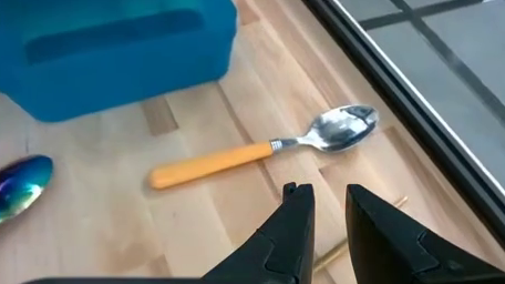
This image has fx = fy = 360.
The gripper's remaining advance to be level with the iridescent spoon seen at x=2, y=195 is 12.0 cm.
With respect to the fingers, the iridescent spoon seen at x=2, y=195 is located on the left.
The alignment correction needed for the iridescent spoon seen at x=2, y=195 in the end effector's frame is 21.7 cm to the left and 6.6 cm down.
